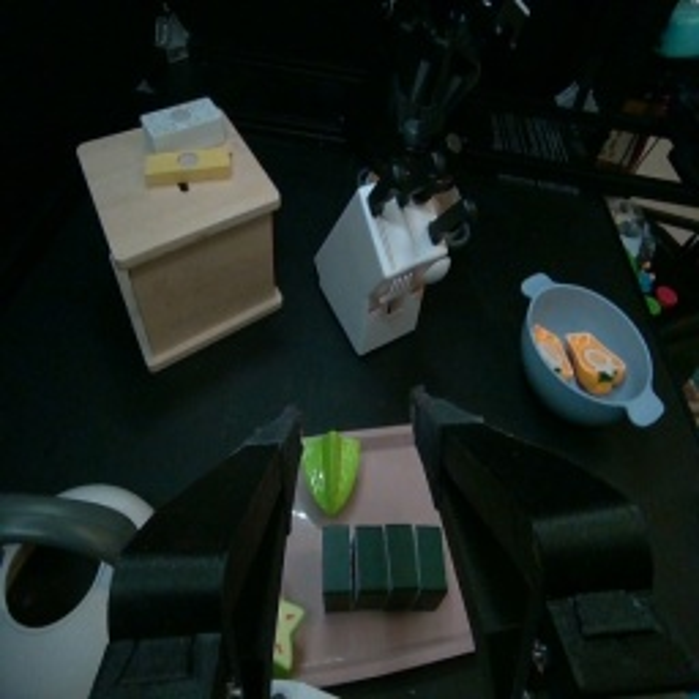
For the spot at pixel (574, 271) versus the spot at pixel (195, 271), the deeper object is the spot at pixel (574, 271).
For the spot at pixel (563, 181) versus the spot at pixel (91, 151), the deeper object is the spot at pixel (563, 181).
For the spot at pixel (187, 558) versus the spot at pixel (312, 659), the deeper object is the spot at pixel (312, 659).
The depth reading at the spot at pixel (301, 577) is 34.4 centimetres.
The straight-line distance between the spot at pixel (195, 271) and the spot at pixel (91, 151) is 14.2 centimetres.
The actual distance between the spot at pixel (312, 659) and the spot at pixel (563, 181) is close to 64.9 centimetres.
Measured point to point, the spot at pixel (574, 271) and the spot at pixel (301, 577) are 47.5 centimetres apart.
